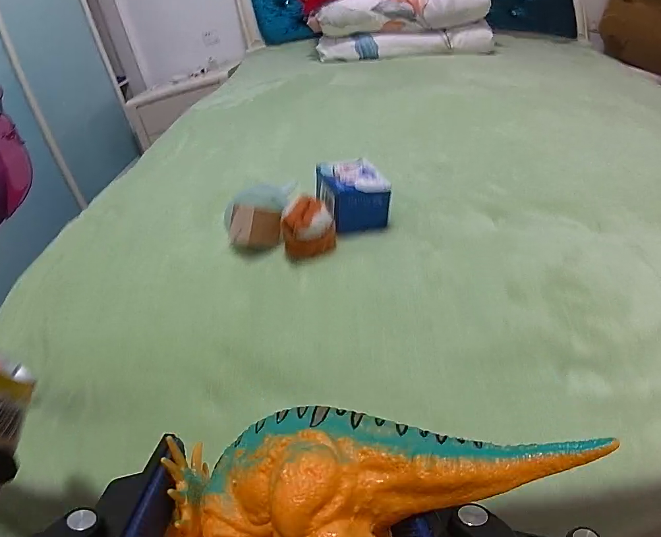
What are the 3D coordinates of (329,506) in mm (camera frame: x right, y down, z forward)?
(1, 46, 70)

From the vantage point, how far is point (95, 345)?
30.2 centimetres

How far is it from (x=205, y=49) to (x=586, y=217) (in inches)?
82.37

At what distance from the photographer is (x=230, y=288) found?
332mm

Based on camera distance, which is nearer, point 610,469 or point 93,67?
point 610,469

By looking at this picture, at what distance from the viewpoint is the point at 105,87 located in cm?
166.5

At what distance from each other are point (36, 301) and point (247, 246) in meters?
0.26

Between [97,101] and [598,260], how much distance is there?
2022 mm

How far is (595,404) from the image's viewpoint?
7.69 inches

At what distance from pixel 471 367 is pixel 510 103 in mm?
675

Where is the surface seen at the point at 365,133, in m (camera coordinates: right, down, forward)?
(0.057, -0.210, 0.604)

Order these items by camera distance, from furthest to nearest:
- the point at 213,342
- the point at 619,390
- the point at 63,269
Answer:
the point at 63,269
the point at 213,342
the point at 619,390

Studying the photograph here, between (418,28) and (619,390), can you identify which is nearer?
(619,390)

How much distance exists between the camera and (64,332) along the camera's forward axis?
0.32 meters

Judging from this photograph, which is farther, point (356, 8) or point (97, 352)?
point (356, 8)

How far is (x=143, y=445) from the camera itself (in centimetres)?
22.6

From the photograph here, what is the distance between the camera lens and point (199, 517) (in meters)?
0.08

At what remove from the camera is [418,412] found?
214mm

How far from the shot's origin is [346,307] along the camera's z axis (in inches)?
11.53

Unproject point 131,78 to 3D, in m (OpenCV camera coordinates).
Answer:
(-1.058, -1.128, 1.921)

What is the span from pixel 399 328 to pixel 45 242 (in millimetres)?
1476

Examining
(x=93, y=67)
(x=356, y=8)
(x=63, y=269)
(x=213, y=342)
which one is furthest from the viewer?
(x=93, y=67)

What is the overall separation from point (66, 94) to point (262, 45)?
95.1cm
